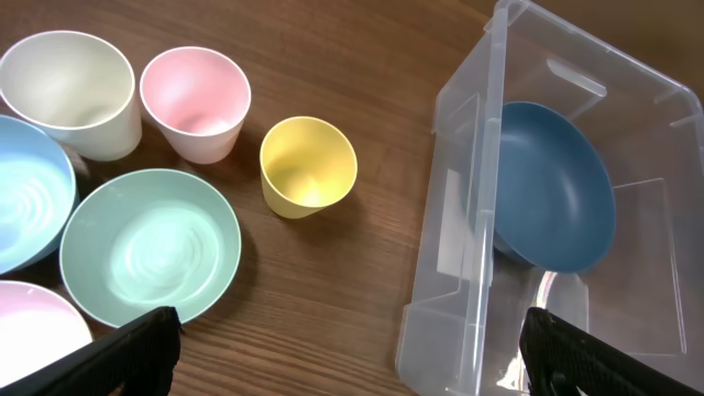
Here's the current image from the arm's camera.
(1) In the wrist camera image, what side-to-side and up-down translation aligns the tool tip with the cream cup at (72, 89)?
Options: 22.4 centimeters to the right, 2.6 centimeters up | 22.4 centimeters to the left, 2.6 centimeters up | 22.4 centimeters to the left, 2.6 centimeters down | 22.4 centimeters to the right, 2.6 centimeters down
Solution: 22.4 centimeters to the left, 2.6 centimeters up
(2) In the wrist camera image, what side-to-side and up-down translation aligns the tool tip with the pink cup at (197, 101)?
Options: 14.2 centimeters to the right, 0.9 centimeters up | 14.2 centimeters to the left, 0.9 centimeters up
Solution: 14.2 centimeters to the left, 0.9 centimeters up
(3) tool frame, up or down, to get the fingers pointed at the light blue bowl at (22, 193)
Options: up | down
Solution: down
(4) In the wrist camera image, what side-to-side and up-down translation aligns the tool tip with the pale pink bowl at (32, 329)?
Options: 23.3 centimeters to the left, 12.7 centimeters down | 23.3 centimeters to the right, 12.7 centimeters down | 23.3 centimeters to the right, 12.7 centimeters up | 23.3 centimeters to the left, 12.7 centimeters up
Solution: 23.3 centimeters to the left, 12.7 centimeters down
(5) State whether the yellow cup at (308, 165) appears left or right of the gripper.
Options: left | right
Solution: left
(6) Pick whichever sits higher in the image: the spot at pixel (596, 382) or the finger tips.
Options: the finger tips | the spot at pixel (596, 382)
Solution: the finger tips
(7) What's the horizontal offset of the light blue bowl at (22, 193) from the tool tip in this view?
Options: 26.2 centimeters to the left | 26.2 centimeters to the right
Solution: 26.2 centimeters to the left
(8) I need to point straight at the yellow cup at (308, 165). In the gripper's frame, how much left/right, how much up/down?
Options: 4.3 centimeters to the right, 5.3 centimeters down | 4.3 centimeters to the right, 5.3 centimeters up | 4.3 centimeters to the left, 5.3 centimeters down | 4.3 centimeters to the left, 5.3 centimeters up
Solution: 4.3 centimeters to the left, 5.3 centimeters down
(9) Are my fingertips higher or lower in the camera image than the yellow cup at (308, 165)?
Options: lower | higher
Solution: lower
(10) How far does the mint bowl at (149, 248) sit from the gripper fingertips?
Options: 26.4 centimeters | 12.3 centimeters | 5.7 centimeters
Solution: 26.4 centimeters
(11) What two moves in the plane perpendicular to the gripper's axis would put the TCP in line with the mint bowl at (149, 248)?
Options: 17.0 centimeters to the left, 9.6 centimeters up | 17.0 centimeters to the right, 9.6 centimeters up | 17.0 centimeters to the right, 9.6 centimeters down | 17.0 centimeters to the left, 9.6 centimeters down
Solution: 17.0 centimeters to the left, 9.6 centimeters down
